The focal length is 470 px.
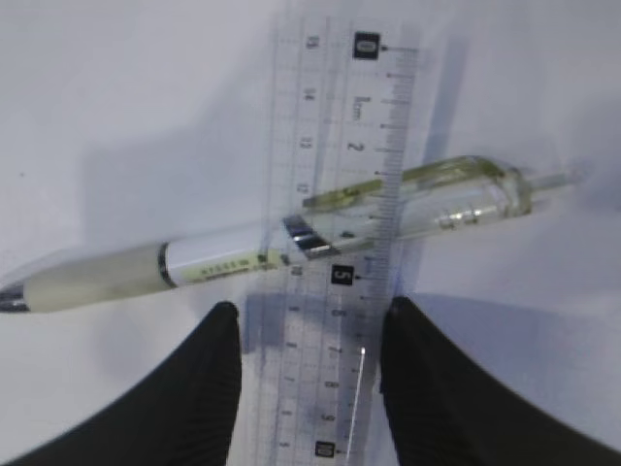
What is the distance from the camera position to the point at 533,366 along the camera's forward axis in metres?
0.119

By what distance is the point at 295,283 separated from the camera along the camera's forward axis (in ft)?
0.376

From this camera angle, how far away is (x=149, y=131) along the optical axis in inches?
4.68

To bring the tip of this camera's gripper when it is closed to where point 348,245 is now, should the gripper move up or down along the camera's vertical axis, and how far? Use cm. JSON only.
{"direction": "up", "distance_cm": 1.8}

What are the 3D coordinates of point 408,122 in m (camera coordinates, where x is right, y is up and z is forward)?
(0.022, 0.021, 0.108)

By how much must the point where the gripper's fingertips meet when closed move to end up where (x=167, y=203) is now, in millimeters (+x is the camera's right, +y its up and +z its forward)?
(-36, 28, 1)

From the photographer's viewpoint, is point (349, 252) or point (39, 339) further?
point (39, 339)

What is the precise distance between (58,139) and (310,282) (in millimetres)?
74

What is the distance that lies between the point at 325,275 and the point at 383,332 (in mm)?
20

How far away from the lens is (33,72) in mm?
120

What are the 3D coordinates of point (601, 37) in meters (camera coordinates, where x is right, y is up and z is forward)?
(0.061, 0.037, 0.101)

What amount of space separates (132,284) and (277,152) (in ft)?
0.159

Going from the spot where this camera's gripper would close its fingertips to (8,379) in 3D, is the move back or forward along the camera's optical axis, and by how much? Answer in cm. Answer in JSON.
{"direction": "forward", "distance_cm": 2.0}

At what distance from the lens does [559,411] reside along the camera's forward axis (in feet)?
0.395

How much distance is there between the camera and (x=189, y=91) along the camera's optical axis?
115 millimetres

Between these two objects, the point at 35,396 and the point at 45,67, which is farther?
the point at 35,396

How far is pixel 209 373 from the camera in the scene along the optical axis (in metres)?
0.088

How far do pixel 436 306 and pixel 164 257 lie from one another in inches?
2.68

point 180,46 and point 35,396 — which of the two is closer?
point 180,46

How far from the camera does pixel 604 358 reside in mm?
116

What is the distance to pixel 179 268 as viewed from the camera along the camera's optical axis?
11.5 centimetres

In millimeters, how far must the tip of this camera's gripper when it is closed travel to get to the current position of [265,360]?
17

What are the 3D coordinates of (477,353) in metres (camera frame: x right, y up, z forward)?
(0.042, -0.035, 0.120)
